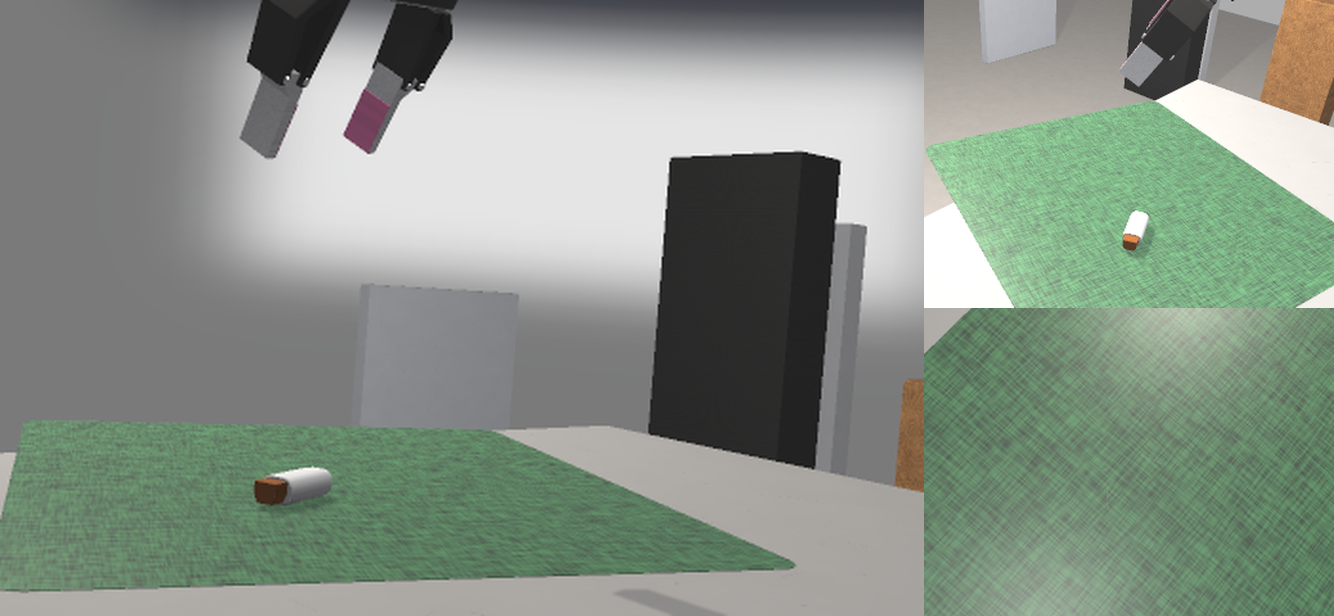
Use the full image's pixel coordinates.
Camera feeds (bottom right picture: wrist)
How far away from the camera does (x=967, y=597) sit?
0.925 ft

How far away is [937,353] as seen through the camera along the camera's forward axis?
0.306 m

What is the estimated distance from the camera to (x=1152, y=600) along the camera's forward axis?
0.299 m

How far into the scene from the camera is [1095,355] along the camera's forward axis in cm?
32.2

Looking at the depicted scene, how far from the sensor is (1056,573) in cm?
29.3

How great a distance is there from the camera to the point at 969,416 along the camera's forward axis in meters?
0.301
